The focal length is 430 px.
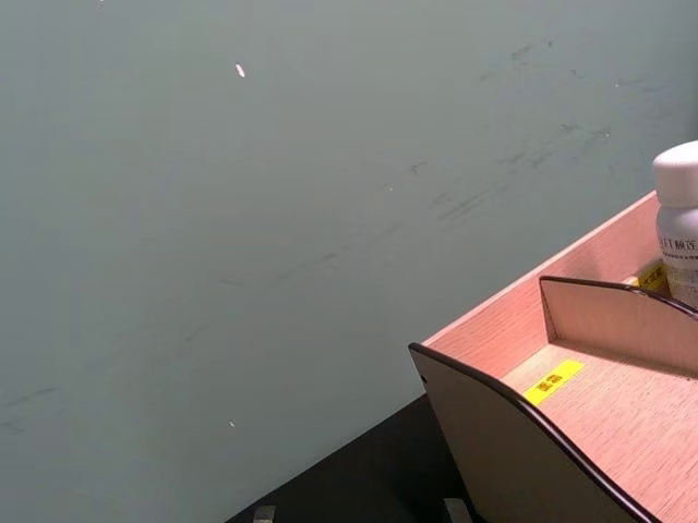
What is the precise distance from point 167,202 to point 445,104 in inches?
10.55

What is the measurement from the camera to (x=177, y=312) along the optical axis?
14.64 inches

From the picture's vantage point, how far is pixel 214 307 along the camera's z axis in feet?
1.249

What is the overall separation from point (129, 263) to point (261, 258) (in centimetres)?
10.8

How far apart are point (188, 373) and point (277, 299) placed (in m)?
0.103

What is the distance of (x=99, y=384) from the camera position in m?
0.364

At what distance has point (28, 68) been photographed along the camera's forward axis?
306mm

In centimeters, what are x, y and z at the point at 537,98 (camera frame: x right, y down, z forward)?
(19.2, -16.1, 44.0)

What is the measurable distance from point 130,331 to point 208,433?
0.122 metres

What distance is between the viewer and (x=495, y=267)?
464mm

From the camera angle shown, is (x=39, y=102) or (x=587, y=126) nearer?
(x=39, y=102)

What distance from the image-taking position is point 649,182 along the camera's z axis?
0.508 meters

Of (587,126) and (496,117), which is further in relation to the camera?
(587,126)

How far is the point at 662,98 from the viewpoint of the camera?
0.491 m

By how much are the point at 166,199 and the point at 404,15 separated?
0.262 metres

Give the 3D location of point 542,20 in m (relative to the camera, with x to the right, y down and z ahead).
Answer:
(0.191, -0.234, 0.424)

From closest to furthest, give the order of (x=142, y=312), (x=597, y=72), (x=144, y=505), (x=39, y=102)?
(x=39, y=102) → (x=142, y=312) → (x=144, y=505) → (x=597, y=72)

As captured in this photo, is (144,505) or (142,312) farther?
(144,505)

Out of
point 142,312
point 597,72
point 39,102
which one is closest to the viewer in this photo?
point 39,102

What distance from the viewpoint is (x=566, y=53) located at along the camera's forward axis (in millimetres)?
440

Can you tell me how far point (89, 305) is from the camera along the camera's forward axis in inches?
13.75

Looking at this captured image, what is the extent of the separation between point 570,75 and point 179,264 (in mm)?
432

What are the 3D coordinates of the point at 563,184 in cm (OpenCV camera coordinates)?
(23.4, -7.8, 47.1)
